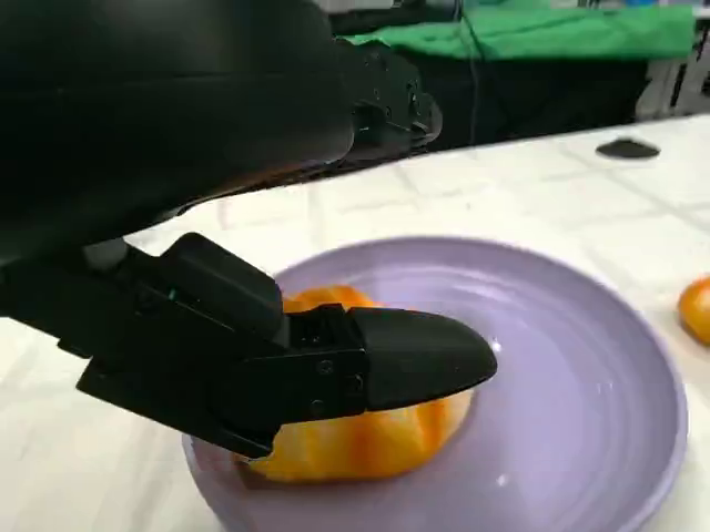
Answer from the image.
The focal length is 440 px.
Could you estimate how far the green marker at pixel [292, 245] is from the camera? This photo doesn't show any green marker.
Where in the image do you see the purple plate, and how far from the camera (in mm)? [577, 366], 204 mm
